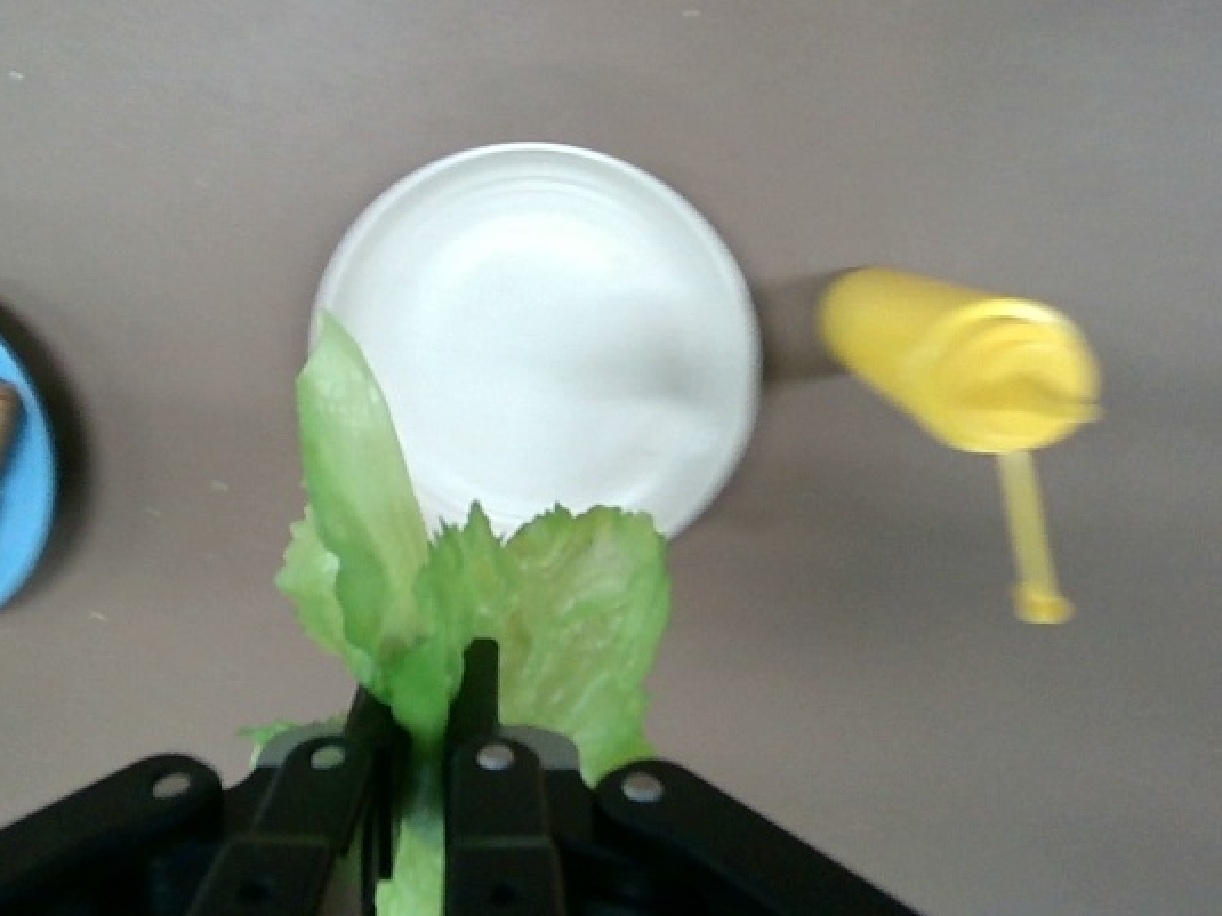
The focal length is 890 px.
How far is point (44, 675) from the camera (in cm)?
49.9
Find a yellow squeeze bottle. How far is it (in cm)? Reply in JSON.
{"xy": [997, 373], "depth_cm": 25.5}
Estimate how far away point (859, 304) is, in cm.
33.3
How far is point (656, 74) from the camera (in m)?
0.390
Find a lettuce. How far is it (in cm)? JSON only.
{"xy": [387, 595], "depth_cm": 14.8}
